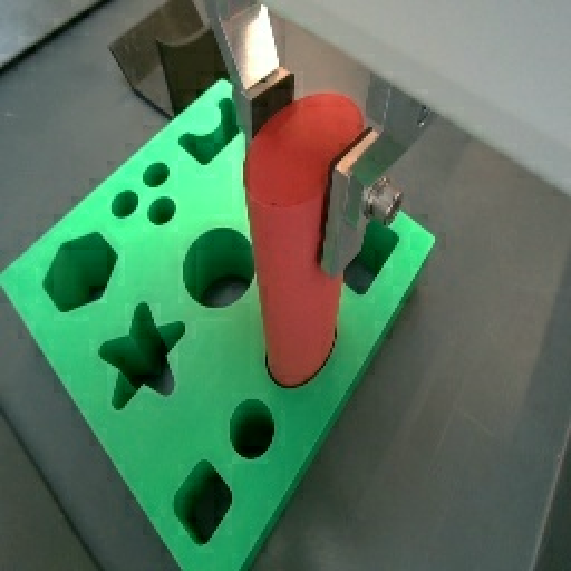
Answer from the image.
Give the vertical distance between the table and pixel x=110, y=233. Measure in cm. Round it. It's 5 cm up.
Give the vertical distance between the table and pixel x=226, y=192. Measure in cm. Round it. It's 5 cm up.
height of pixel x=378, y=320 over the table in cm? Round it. Its height is 5 cm.
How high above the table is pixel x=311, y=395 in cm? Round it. Its height is 5 cm.
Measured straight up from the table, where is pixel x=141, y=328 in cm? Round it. It's 4 cm up.
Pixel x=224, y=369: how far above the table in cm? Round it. It's 5 cm up.
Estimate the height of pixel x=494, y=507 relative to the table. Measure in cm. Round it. It's 0 cm up.
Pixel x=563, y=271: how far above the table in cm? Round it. Its height is 0 cm.
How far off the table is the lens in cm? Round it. It's 26 cm up.
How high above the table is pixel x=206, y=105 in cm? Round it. Its height is 5 cm.
